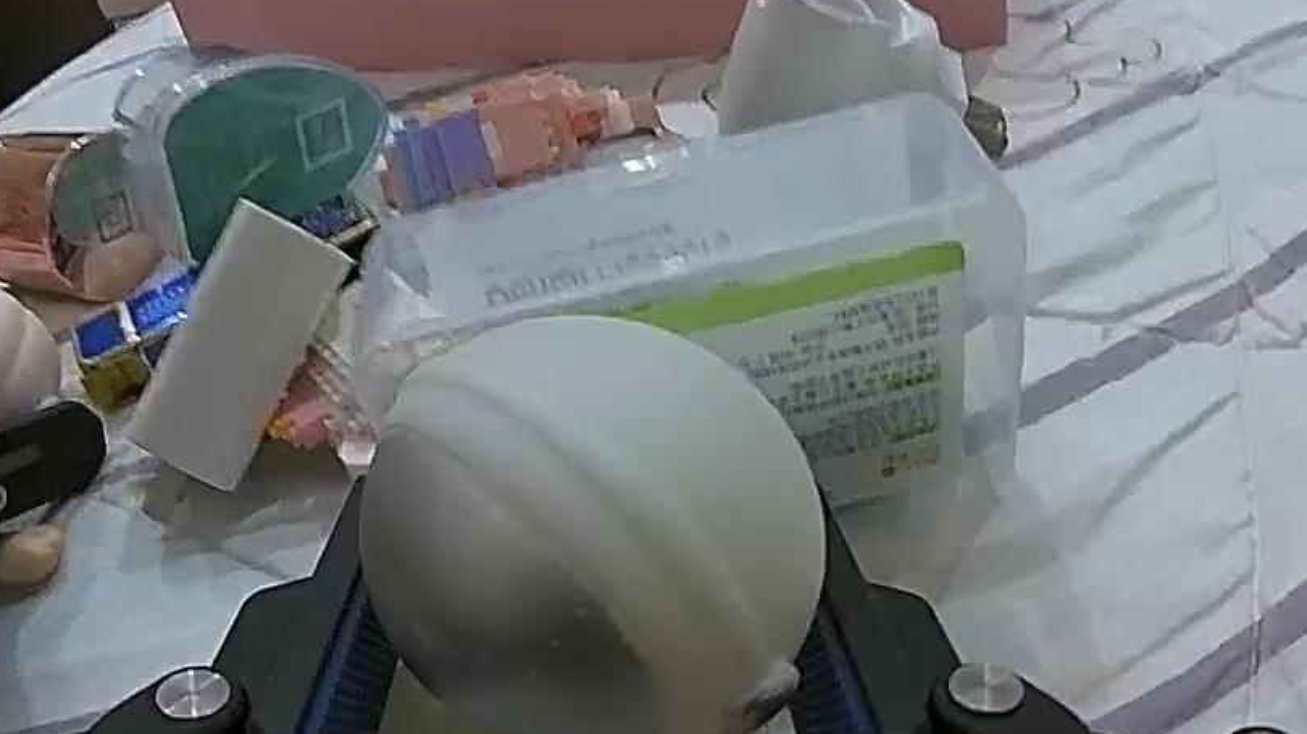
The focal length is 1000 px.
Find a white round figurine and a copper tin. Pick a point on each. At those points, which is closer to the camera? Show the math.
White round figurine: pixel (586, 510), depth: about 8.0 cm
Copper tin: pixel (39, 205), depth: about 22.6 cm
Compare the depths: 8.0 < 22.6
Answer: white round figurine
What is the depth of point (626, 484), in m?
0.081
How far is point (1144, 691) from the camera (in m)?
0.109
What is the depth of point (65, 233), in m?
0.232
